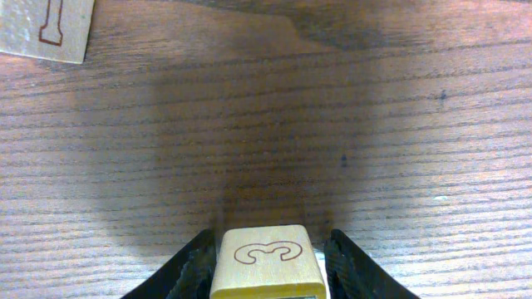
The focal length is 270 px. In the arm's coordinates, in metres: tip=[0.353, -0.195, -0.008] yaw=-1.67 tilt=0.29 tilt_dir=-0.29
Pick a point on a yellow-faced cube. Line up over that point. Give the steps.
Yellow-faced cube: at (268, 254)
Where the gripper would land: (265, 245)
Error right in the image ≈ 0.000 m
Error up in the image ≈ 0.006 m (measured in the arm's xy plane; from this camera angle, the point appears below the landing spot)
Image right, in the arm's axes = (cos(yaw), sin(yaw)) = (cos(-1.67), sin(-1.67)) = (-0.099, -0.995)
Image up, in the arm's axes = (-sin(yaw), cos(yaw)) = (0.995, -0.099)
Move = error right × image right + error up × image up = 0.000 × (-0.099, -0.995) + 0.006 × (0.995, -0.099) = (0.006, -0.001) m
Target = tip + move = (0.353, -0.195) + (0.006, -0.001) = (0.359, -0.196) m
Distance to move = √(0.006² + (-0.001)²) = 0.006 m
Already lined up (within 0.02 m)? 0.006 < 0.02, so yes
